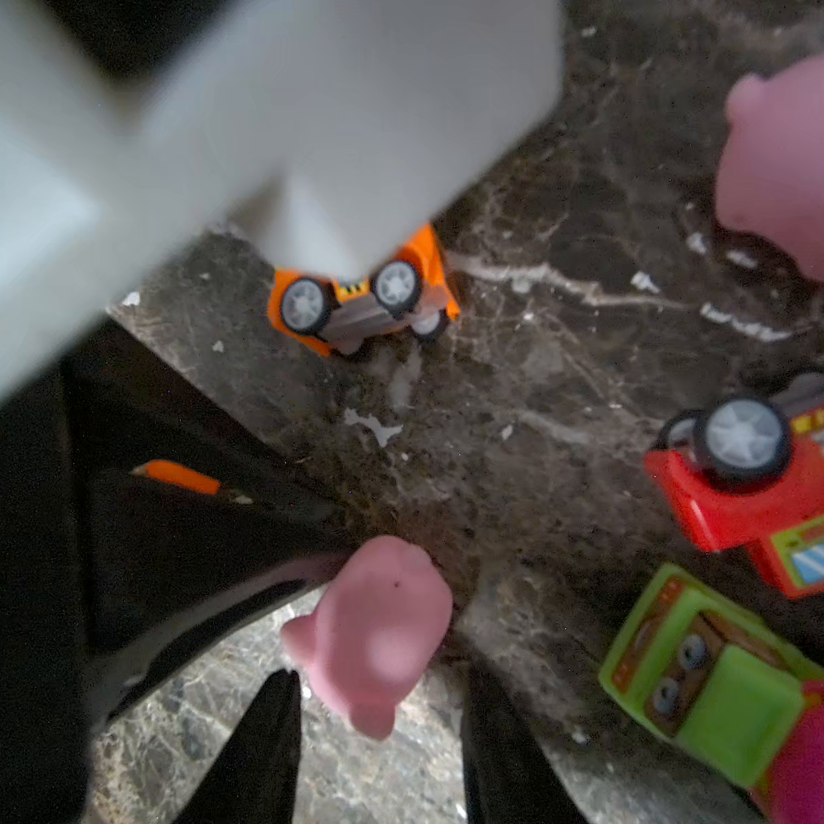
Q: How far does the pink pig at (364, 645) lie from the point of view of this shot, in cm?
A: Depth: 10.5 centimeters.
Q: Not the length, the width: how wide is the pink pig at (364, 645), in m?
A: The pink pig at (364, 645): about 0.038 meters.
